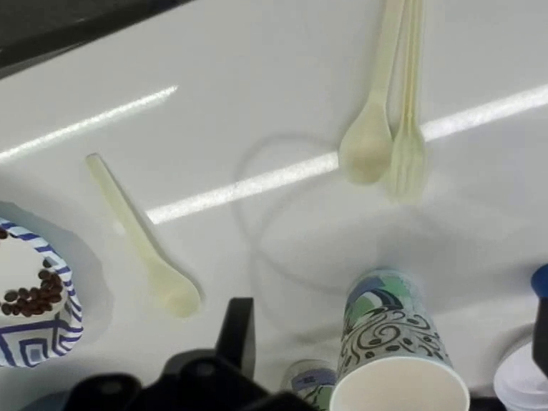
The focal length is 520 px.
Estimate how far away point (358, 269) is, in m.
0.415
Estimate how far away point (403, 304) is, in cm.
36.6
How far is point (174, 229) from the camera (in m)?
0.403
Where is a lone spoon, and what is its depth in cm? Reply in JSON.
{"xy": [146, 252], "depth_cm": 41.0}
